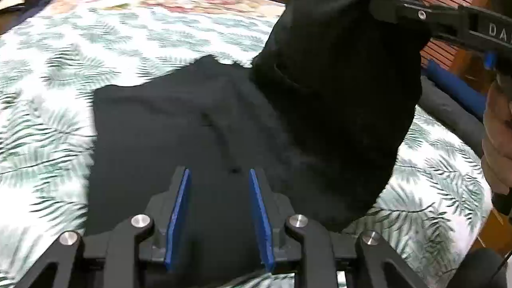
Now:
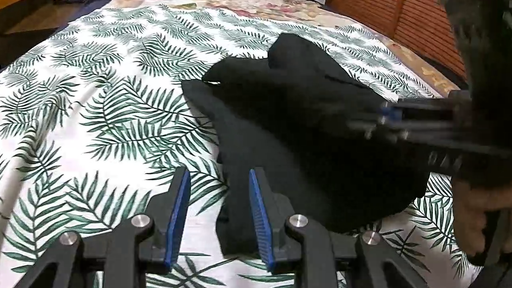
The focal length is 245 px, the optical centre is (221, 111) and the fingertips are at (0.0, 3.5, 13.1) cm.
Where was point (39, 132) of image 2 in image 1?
out of view
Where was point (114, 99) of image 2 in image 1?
[15, 121]
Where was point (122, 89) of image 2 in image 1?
[24, 110]
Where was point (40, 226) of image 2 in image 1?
out of view
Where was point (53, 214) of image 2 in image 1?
out of view
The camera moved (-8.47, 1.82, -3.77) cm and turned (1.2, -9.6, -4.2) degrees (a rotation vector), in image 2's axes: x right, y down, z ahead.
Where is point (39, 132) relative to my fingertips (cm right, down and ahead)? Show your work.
Match in image 1: out of view, so can't triangulate
Estimated depth: about 22.6 cm
Right of the camera: about -21.2 cm
Down from the camera: about 2.4 cm
From the fingertips = (right, down, depth) - fingertips = (-21.2, 2.4, 22.6) - (0.0, 3.5, 13.1) = (-21.2, -1.1, 9.5) cm
Between the fingers? no
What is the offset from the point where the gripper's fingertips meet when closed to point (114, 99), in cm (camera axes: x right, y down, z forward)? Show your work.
Match in image 1: (15, 121)
Lens distortion: too large to triangulate
Estimated depth: about 32.4 cm
Right of the camera: about -15.1 cm
Down from the camera: about -1.7 cm
From the fingertips = (right, down, depth) - fingertips = (-15.1, -1.7, 32.4) - (0.0, 3.5, 13.1) = (-15.1, -5.2, 19.3) cm
Between the fingers? no
